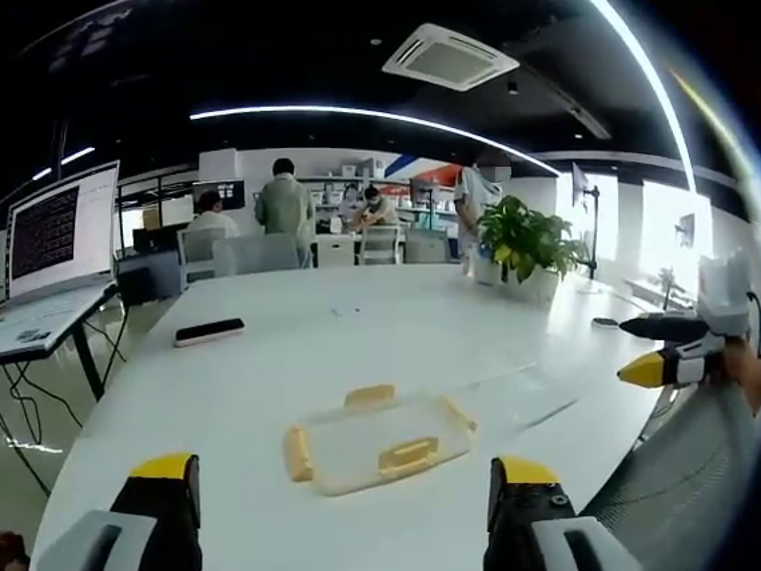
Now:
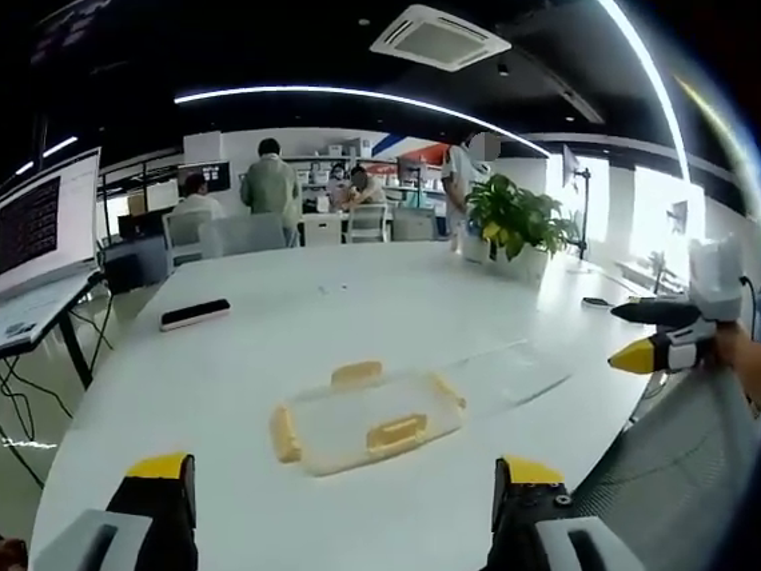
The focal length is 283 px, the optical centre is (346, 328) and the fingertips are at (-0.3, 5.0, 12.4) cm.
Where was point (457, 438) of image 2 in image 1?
[467, 460]
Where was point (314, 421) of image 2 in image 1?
[327, 442]
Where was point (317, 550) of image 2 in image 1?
[325, 566]
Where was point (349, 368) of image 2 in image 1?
[362, 391]
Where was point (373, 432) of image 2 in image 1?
[384, 455]
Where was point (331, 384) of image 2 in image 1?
[344, 406]
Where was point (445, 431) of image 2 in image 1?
[455, 454]
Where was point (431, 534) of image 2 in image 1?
[439, 553]
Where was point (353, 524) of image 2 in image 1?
[362, 543]
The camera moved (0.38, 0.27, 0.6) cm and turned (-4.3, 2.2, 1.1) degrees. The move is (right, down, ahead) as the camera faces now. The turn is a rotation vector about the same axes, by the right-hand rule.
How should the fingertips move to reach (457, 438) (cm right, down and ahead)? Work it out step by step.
Match in image 1: (467, 460)
Lens distortion: too large to triangulate
Depth by eye: about 25.0 cm
Right of the camera: about 10.9 cm
Down from the camera: about 10.9 cm
From the fingertips = (right, down, depth) - fingertips = (10.9, 10.9, 25.0) - (-0.3, 5.0, 12.4) = (11.2, 5.9, 12.6) cm
Between the fingers? no
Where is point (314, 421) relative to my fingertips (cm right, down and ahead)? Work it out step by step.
Match in image 1: (327, 442)
Lens distortion: small
Corrected for the turn = (327, 442) rotated by (4.3, -2.2, -1.1) degrees = (319, 419)
Disparity in x = 319 - 314 = 5 px, too small to triangulate
Depth by eye: about 27.8 cm
Right of the camera: about -3.3 cm
Down from the camera: about 9.5 cm
From the fingertips = (right, down, depth) - fingertips = (-3.3, 9.5, 27.8) - (-0.3, 5.0, 12.4) = (-3.0, 4.5, 15.4) cm
Between the fingers? no
